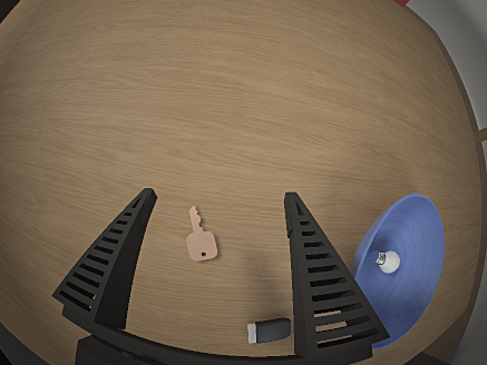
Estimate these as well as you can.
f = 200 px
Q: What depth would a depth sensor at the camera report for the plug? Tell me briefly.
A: Its depth is about 135 mm.
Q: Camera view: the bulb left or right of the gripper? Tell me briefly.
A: Going by the photo, right.
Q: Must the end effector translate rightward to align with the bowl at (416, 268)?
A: yes
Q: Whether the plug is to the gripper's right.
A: yes
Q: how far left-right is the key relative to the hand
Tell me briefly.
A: Best guess: 25 mm left.
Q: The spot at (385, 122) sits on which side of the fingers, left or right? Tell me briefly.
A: I'd say right.
